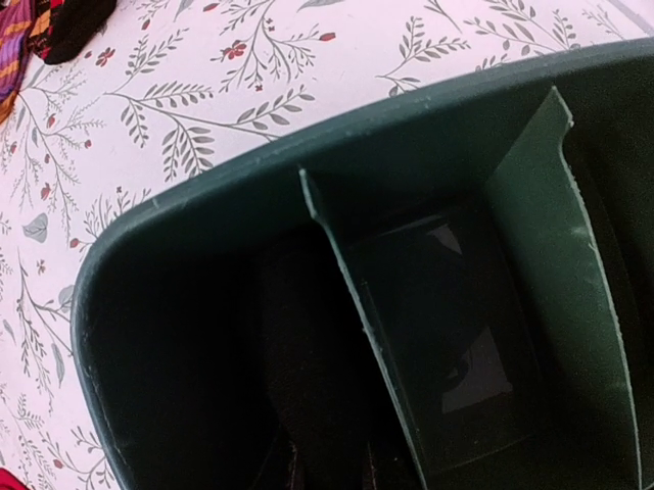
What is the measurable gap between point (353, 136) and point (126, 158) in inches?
6.30

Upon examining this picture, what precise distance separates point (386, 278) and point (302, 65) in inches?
4.33

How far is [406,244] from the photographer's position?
13.1 centimetres

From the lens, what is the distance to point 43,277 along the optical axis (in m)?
0.17

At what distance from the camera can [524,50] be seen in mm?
142

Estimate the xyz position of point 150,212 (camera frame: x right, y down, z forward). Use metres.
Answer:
(-0.034, -0.006, 0.061)

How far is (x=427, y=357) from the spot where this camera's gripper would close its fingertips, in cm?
4.9

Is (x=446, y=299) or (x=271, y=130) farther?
(x=271, y=130)

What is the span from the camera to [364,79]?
15.1 centimetres

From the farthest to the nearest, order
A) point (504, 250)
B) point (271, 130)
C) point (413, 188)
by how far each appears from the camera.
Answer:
point (271, 130) → point (504, 250) → point (413, 188)

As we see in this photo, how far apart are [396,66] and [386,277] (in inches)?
3.93

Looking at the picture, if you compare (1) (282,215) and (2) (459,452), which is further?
(2) (459,452)

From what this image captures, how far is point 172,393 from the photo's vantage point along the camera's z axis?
8.3 centimetres

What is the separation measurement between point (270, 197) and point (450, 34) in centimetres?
14.5

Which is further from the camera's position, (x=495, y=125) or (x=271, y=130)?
(x=271, y=130)

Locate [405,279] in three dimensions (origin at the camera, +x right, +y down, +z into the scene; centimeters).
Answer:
(2.9, 1.4, 13.0)

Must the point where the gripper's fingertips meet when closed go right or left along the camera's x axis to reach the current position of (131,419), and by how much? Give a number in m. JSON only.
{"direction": "left", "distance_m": 0.050}

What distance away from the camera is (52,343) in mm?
160

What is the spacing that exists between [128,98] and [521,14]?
0.23 metres

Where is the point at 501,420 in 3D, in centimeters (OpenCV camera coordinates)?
(6.9, 7.1, 11.6)

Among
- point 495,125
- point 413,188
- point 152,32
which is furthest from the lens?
point 152,32

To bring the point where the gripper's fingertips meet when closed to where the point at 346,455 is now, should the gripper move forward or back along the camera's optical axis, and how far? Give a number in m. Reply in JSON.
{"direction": "back", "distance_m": 0.027}

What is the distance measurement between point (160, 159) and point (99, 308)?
0.375 feet

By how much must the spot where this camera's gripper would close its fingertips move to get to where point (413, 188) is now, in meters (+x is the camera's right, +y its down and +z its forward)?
(0.023, -0.068, 0.003)

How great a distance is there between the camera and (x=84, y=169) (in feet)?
0.56

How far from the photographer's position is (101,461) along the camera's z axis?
0.15 metres

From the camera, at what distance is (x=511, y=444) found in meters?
0.11
